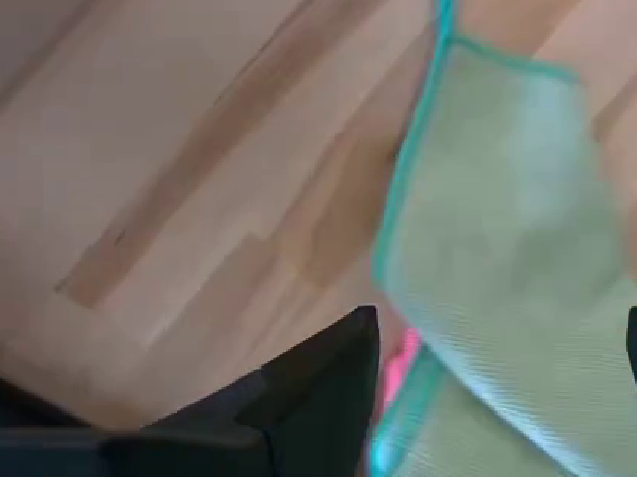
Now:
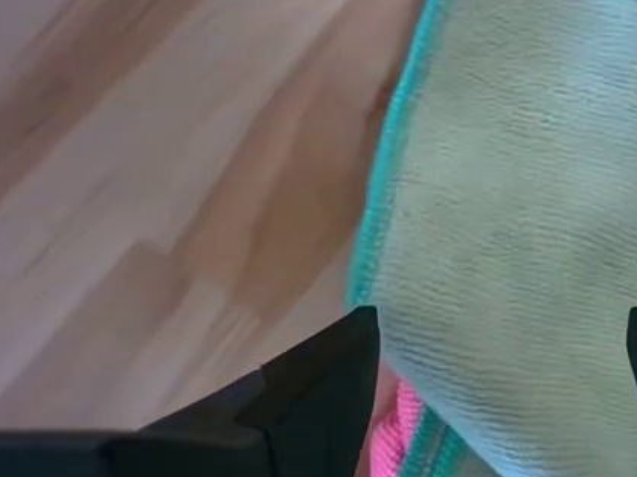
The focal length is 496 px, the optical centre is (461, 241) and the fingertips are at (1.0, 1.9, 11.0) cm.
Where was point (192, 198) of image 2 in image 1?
[281, 207]
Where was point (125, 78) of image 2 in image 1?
[246, 137]
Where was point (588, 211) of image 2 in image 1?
[534, 221]
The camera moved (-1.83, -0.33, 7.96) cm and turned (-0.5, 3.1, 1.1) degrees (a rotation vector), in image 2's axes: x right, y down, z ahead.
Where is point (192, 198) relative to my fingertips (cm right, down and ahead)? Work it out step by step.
In image 1: (281, 207)
Lens distortion: small
Corrected for the turn = (281, 207) rotated by (0.5, -3.1, -1.1) degrees = (249, 206)
Shift in x = 249 − 192 = 57 px
Pixels from centre = 249 − 461 = -212 px
Depth = (focal length × move right − pixels from centre × move ahead) ÷ shift = (496 × (-1.83) − (-212) × 7.96) ÷ 57 = (-907.68 − (-1687.52)) ÷ 57 = 779.84 ÷ 57 = 13.7 cm
Right of the camera = (x − centre x) × depth ÷ focal length = (192 − 461) × 13.7 ÷ 496 = -7.4 cm
Down from the camera = (y − centre y) × depth ÷ focal length = (198 − 241) × 13.7 ÷ 496 = -1.2 cm
From the fingertips = (right, down, depth) − fingertips = (-7.4, -1.2, 13.7) − (1.0, 1.9, 11.0) = (-8.4, -3.1, 2.7) cm
Between the fingers? no
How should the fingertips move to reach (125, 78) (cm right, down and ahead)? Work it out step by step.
In image 1: (246, 137)
Lens distortion: small
Corrected for the turn = (246, 137) rotated by (0.5, -3.1, -1.1) degrees = (211, 134)
Shift in x = 211 − 125 = 86 px
Pixels from centre = 211 − 461 = -250 px
Depth = (focal length × move right − pixels from centre × move ahead) ÷ shift = (496 × (-1.83) − (-250) × 7.96) ÷ 86 = (-907.68 − (-1990)) ÷ 86 = 1082.32 ÷ 86 = 12.6 cm
Right of the camera ≈ -8.7 cm
Down from the camera ≈ -4.2 cm
From the fingertips = (right, down, depth) − fingertips = (-8.7, -4.2, 12.6) − (1.0, 1.9, 11.0) = (-9.7, -6.1, 1.6) cm
Between the fingers? no
